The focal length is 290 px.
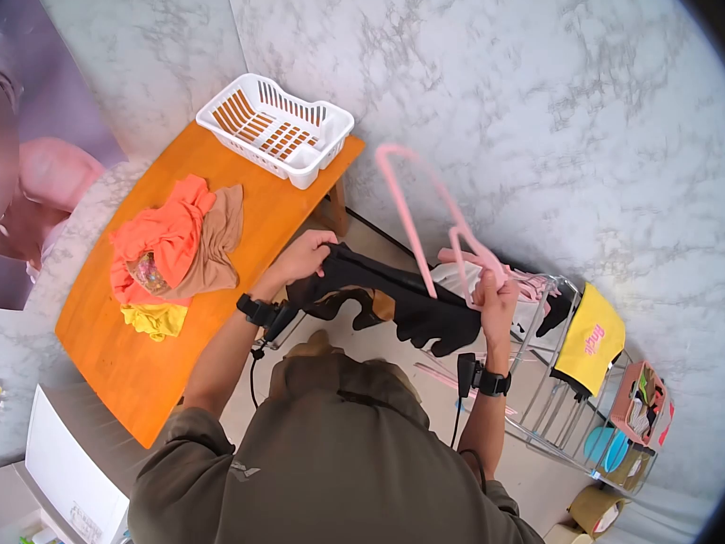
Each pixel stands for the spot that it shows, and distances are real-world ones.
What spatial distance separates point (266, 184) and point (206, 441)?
0.712 m

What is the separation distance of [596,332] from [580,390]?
18.7 cm

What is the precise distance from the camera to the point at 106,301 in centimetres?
62.1

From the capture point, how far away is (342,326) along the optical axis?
4.662 feet

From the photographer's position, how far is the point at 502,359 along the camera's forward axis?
0.378 meters

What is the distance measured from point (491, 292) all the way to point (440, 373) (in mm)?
457

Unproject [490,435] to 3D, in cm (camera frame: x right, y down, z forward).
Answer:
(20.2, 24.4, 35.9)

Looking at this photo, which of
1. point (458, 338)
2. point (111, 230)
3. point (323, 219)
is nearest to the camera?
point (458, 338)

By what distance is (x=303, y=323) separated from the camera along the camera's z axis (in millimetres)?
1395

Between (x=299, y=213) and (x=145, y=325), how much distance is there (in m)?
0.536

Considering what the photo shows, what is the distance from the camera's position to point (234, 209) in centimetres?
74.3

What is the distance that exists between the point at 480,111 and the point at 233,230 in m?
0.710

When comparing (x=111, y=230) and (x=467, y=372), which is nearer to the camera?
(x=467, y=372)

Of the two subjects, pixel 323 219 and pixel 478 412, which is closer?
pixel 478 412

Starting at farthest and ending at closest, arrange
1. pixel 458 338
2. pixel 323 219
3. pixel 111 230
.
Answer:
1. pixel 323 219
2. pixel 111 230
3. pixel 458 338

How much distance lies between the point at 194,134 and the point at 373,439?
0.998m

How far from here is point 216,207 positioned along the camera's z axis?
0.726 metres

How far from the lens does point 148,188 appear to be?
0.717 meters

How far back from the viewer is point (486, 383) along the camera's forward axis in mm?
392

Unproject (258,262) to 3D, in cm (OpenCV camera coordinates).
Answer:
(-27.1, -2.7, 72.6)

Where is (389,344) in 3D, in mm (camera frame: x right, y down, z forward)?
(138, 358, 1403)

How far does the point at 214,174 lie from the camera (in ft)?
2.515
